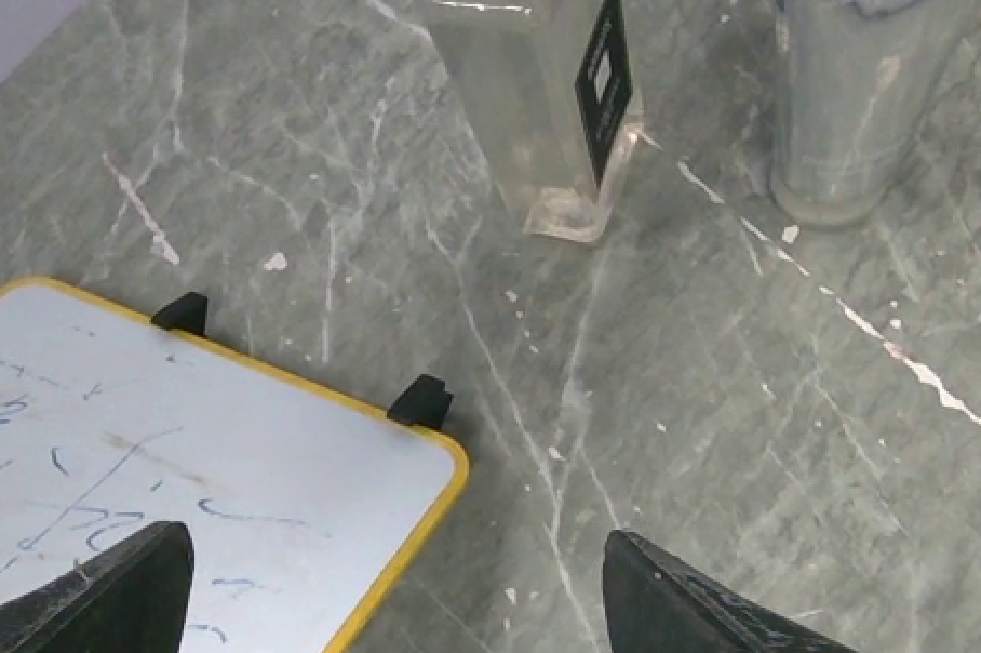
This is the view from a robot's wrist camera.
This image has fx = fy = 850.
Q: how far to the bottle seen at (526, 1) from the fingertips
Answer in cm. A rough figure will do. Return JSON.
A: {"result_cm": 20}
